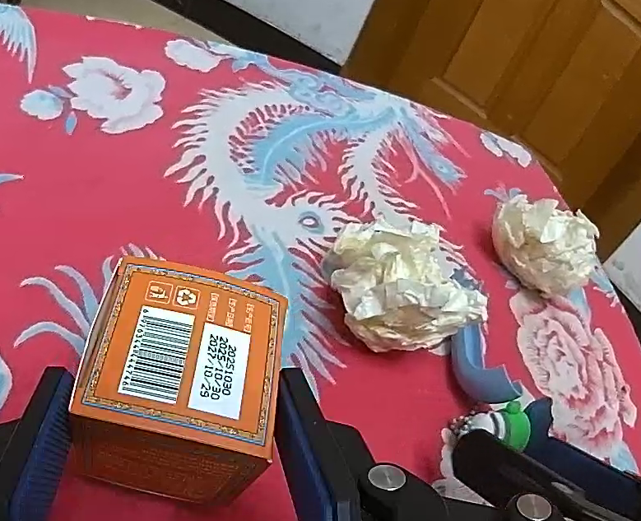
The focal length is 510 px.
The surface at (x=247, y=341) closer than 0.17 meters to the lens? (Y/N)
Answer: Y.
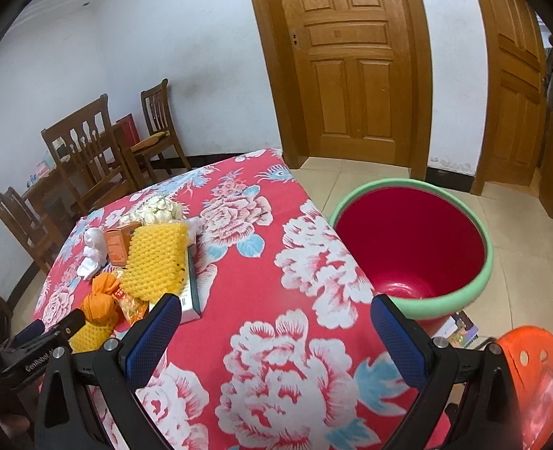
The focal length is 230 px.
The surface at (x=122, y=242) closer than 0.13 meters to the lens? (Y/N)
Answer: N.
